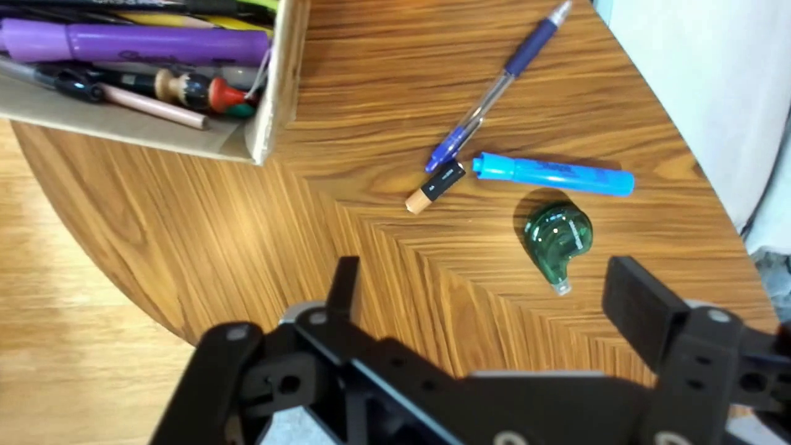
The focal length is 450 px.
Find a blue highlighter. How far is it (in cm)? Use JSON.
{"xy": [495, 167], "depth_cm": 32.7}
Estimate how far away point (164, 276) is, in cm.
35.2
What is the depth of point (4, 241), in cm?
32.9
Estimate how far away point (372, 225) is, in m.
0.352
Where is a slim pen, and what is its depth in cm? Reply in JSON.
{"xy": [460, 135], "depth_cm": 32.6}
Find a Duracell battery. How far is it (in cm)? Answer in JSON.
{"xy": [448, 173], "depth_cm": 33.2}
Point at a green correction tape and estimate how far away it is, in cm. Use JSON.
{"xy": [558, 229], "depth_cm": 34.6}
